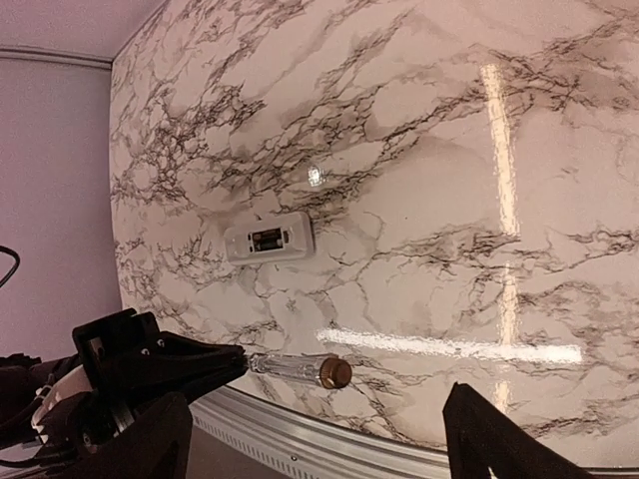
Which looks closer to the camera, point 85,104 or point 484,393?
point 484,393

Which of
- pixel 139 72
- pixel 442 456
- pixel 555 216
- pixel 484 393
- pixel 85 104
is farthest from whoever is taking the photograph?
pixel 85 104

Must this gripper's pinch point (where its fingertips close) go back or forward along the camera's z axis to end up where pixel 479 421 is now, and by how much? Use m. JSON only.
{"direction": "back", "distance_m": 0.022}

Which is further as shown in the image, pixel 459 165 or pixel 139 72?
pixel 139 72

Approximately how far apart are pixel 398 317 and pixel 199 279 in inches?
12.50

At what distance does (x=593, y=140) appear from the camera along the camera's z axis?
0.627ft

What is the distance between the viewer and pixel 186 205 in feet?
1.664

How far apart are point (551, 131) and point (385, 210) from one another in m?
0.162

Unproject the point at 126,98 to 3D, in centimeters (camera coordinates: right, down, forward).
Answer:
(-41.2, -30.8, 64.8)

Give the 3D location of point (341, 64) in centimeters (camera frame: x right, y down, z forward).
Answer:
(3.1, -17.5, 31.9)

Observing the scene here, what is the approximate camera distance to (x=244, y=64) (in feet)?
1.328

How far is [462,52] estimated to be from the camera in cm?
24.5

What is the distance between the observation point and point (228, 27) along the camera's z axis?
1.381 feet

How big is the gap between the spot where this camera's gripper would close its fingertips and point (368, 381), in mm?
266

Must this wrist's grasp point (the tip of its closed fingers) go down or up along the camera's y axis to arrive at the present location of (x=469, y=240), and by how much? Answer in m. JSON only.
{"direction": "up", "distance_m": 0.048}

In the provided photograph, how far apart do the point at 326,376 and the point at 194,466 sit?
718 mm

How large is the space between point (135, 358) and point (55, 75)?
882 mm

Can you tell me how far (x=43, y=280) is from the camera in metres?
0.627

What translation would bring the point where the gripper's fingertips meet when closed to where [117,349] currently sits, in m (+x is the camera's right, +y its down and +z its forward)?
(-0.137, 0.027, 0.110)

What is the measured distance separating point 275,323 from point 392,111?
0.275 m

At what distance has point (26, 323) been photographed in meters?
0.580

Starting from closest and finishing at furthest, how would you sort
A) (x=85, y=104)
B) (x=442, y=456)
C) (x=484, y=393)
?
(x=484, y=393)
(x=442, y=456)
(x=85, y=104)

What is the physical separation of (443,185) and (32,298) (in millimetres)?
838

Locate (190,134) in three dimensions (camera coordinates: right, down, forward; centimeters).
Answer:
(-18.6, -15.7, 49.0)

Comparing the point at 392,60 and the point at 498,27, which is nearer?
the point at 498,27

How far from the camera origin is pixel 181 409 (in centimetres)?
8.7

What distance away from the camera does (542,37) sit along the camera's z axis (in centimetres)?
20.1
